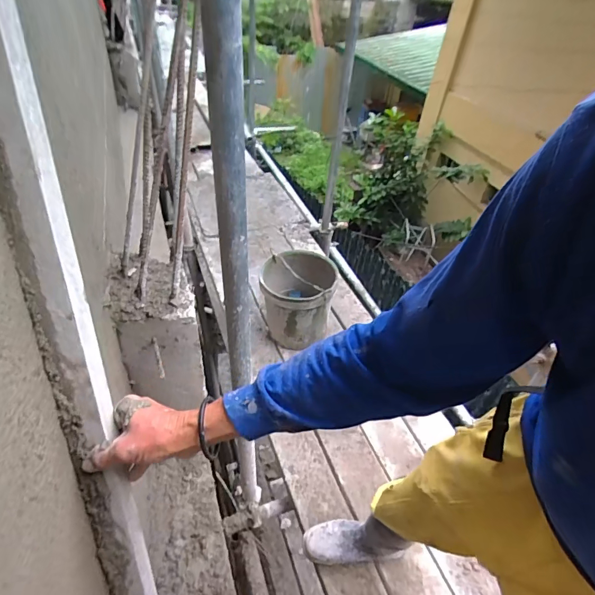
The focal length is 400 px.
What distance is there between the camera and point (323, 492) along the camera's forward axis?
4.313 feet

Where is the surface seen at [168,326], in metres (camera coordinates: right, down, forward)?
(-0.361, 0.081, 1.111)

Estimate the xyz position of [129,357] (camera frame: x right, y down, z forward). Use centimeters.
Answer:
(-47.9, 17.0, 113.4)

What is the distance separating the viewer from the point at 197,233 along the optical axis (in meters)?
2.48

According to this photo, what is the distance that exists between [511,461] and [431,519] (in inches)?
9.54

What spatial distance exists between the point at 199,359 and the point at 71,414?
775 mm

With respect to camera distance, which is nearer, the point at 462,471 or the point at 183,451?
the point at 183,451

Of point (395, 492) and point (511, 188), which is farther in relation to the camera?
point (395, 492)

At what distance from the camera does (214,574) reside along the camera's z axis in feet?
3.62

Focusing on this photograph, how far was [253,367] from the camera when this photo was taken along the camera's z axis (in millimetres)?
1687

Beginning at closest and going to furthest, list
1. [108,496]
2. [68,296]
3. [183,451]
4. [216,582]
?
[68,296] → [183,451] → [108,496] → [216,582]

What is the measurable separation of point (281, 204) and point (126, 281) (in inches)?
74.56

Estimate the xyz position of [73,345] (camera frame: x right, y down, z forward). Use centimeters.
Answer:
(-24.3, 5.2, 43.2)

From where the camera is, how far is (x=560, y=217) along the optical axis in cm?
21.0

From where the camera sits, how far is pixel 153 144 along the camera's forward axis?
3.343ft

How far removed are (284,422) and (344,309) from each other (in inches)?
62.41

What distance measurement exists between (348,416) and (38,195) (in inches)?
15.03

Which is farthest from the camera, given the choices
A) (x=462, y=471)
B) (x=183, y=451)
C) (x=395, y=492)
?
(x=395, y=492)

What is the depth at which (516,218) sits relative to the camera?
0.24 metres

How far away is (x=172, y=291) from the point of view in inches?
43.20

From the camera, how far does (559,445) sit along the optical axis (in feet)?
0.95

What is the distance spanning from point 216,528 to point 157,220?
1646 millimetres

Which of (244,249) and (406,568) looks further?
(406,568)
